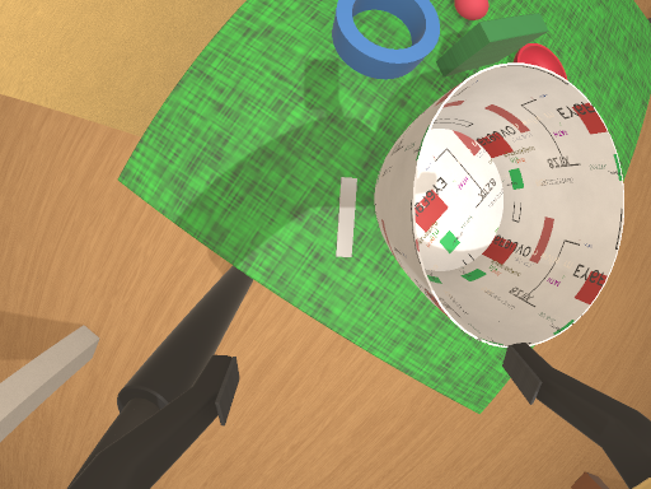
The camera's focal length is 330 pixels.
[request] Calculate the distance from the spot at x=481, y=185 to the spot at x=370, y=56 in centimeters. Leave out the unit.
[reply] 18.8
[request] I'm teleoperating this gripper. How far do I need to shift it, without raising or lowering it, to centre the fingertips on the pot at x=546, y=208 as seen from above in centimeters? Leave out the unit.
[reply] 14.1
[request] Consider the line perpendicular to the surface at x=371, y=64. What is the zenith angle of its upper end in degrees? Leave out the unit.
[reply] 89
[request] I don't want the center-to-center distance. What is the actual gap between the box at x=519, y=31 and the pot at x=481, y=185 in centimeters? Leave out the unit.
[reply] 4.7
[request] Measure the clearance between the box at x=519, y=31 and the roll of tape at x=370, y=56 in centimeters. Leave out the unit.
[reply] 1.7
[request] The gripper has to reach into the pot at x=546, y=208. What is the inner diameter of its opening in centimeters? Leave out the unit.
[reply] 19.1
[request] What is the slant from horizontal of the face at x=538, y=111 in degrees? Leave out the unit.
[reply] 87
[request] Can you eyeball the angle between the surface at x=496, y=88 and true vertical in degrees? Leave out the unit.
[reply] 3
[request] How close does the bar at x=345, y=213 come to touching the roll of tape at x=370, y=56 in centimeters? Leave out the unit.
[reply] 11.3
